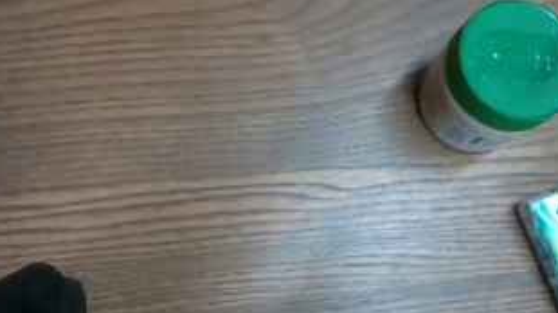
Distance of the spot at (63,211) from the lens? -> It's 35 cm away.
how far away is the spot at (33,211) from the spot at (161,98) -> It's about 9 cm.
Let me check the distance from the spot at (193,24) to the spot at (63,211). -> Roughly 13 cm in a straight line.
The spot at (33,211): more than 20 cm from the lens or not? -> yes
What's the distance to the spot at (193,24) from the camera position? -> Roughly 37 cm from the viewpoint.
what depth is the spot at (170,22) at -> Looks like 37 cm.
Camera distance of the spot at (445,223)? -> About 34 cm.
